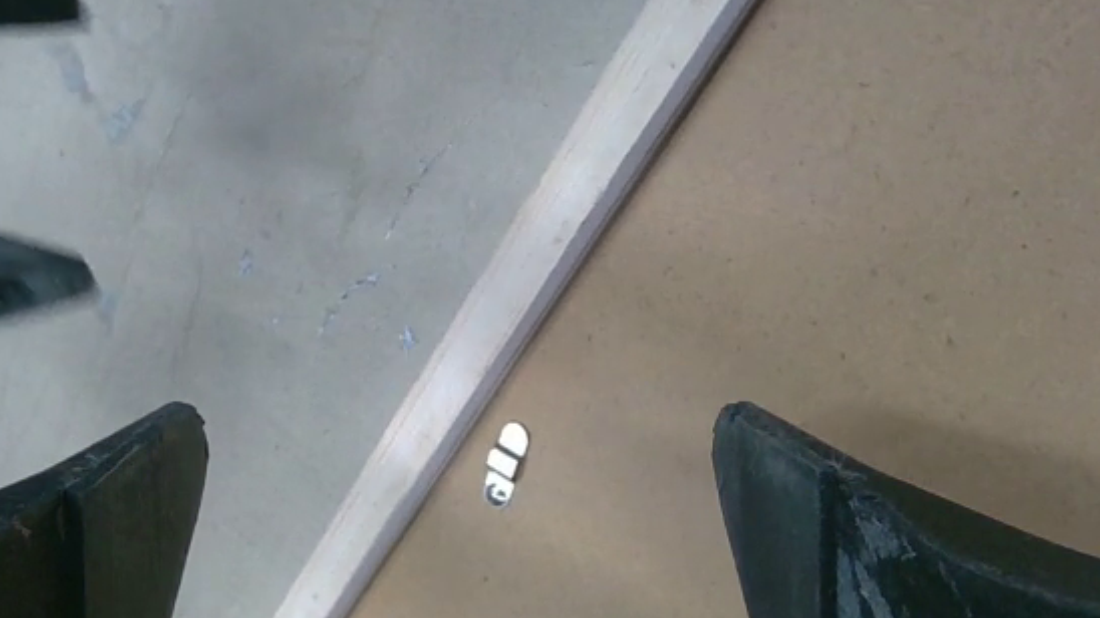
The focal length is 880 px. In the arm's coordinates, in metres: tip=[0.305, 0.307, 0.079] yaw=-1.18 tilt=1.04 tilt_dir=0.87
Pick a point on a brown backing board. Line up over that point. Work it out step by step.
Brown backing board: pixel (950, 247)
Spot straight below the gripper: (629, 392)
Offset right in the image: about 0.065 m
Offset up in the image: about 0.031 m
Image right, in the arm's axes = (cos(yaw), sin(yaw)) = (cos(-1.18), sin(-1.18)) = (0.381, -0.925)
Image up, in the arm's axes = (-sin(yaw), cos(yaw)) = (0.925, 0.381)
Move = offset right * image right + offset up * image up = 0.065 * (0.381, -0.925) + 0.031 * (0.925, 0.381) = (0.053, -0.048) m
Target = tip + move = (0.305, 0.307) + (0.053, -0.048) = (0.358, 0.259) m
Distance to move = sqrt(0.053^2 + (-0.048)^2) = 0.072 m
Lined up before moving (within 0.02 m)? 0.072 >= 0.02, so no
